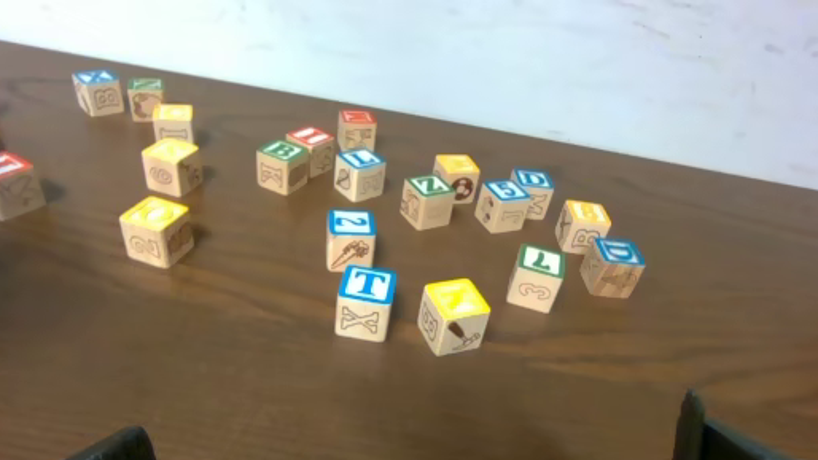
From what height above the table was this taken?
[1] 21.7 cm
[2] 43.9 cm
1
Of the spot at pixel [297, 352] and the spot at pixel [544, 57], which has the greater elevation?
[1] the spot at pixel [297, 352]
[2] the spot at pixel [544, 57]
2
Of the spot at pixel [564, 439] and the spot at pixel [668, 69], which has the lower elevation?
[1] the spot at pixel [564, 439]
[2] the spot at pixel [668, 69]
1
